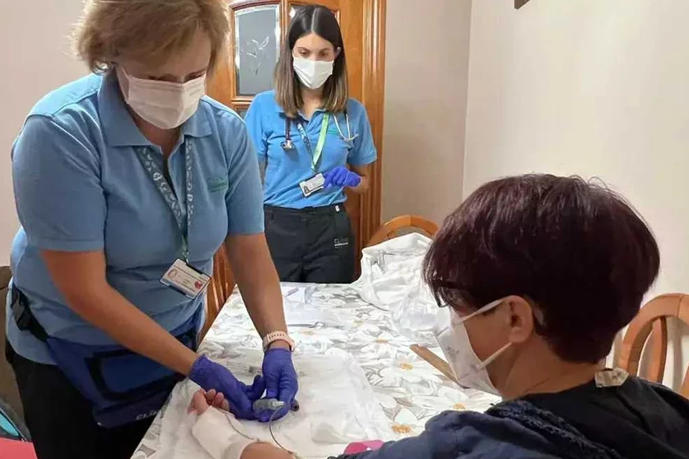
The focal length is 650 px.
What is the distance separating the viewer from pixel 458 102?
3.03m

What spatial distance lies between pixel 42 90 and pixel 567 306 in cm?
285

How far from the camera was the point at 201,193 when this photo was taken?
117 cm

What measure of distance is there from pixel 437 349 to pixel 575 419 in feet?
2.90

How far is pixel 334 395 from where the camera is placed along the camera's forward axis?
1161 mm

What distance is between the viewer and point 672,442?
0.65 m

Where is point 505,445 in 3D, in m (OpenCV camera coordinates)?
(0.16, 0.22, 0.65)

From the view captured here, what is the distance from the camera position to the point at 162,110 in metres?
1.11

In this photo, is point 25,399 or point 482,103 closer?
point 25,399

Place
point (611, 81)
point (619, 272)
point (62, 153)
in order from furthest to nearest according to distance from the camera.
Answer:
point (611, 81), point (62, 153), point (619, 272)

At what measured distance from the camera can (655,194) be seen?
1.31m

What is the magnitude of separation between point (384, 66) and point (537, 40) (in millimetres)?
1077

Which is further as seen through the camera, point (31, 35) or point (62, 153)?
point (31, 35)

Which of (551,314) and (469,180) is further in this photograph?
(469,180)

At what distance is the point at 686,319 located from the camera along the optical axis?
113 cm

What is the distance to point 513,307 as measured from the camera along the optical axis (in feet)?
2.33

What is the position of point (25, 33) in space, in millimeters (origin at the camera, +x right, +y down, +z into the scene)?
(-1408, -863, 2879)

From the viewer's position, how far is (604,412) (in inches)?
25.4

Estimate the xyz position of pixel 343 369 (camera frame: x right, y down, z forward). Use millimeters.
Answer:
(-2, 277, 1280)

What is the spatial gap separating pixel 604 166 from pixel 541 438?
3.45 ft

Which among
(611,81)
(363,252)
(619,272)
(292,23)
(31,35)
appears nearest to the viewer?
(619,272)

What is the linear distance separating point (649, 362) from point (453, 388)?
436 mm

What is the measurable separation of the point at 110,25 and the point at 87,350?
21.3 inches
